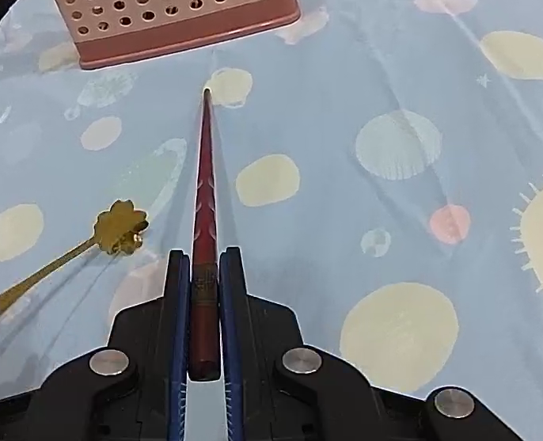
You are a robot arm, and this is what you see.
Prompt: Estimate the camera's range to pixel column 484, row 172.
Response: Around 8.9 inches.

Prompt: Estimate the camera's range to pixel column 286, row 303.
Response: Around 8.2 inches.

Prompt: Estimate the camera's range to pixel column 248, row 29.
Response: Around 13.8 inches.

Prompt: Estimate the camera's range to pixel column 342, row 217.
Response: Around 9.0 inches.

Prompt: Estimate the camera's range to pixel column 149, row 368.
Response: Around 3.2 inches.

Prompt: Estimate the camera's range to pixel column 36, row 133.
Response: Around 12.9 inches.

